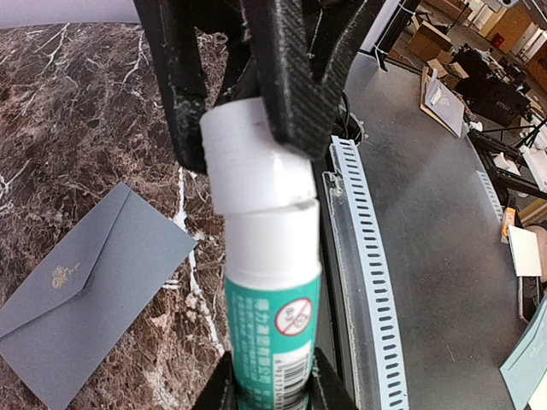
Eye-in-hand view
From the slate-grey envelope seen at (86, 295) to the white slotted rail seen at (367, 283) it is 11.4in.
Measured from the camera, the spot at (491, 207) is 18.3in away.
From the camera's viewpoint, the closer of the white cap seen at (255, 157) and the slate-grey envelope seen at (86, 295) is the white cap.
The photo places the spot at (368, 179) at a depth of 15.4in.
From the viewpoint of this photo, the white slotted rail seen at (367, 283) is 12.2in away.
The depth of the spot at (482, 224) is 16.9in.
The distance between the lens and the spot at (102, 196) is 10.9in.
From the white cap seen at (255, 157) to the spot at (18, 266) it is 11.7in.
